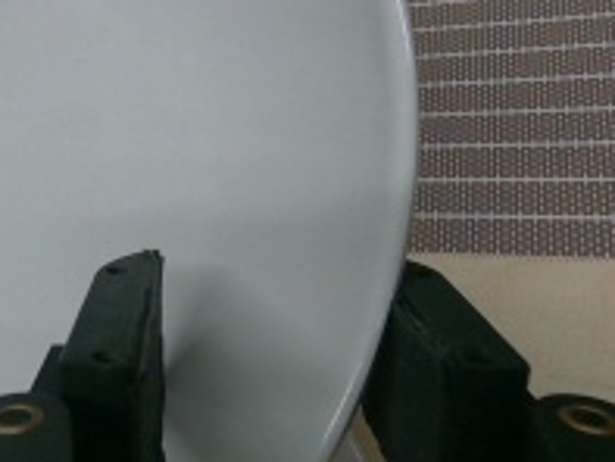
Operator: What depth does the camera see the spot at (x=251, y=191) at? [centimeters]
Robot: ~9.6cm
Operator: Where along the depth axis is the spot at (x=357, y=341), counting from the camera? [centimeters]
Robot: ~8.4cm
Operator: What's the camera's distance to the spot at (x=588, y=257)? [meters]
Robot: ~0.194m
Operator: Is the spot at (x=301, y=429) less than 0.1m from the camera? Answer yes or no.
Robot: yes
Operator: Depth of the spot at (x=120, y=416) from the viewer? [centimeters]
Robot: ~6.7cm
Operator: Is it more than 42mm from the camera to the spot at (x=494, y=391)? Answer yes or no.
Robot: yes
